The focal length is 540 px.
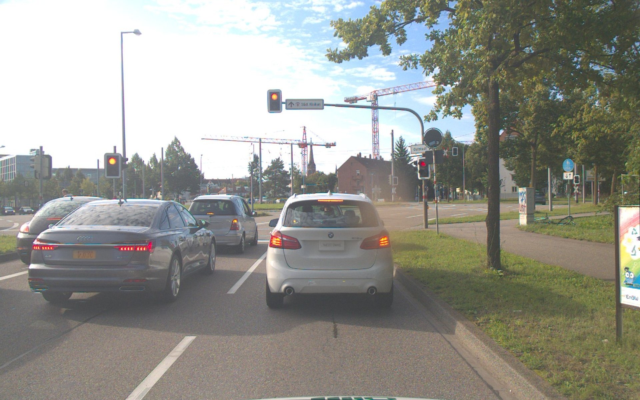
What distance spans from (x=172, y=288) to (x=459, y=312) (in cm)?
394

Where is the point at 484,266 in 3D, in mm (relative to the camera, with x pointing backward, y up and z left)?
(-9307, -1148, -2760)

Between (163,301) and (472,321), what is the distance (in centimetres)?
428

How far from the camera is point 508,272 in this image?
9.12 meters

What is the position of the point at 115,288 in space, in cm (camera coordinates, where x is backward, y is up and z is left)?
(-692, -112, 269)

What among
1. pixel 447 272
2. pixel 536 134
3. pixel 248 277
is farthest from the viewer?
pixel 536 134

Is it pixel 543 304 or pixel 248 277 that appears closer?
pixel 543 304

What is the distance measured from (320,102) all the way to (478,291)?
1799cm

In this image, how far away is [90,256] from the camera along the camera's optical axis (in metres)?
6.96

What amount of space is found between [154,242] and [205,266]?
3.97 m

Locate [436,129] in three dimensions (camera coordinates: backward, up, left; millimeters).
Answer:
(-18236, 2168, -3761)

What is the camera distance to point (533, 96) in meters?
11.2

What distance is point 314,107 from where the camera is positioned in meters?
24.7

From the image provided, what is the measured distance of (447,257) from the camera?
11.6 m

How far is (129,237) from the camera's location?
276 inches

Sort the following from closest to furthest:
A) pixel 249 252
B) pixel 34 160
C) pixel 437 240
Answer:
1. pixel 249 252
2. pixel 437 240
3. pixel 34 160

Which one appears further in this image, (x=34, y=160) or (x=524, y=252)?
(x=34, y=160)

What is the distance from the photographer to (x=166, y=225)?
718 cm

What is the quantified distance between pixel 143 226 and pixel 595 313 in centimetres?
569

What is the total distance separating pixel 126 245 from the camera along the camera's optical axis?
6997 millimetres

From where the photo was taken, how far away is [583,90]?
996cm

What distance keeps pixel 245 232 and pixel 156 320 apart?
8367 millimetres

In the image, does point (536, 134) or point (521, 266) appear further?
point (536, 134)
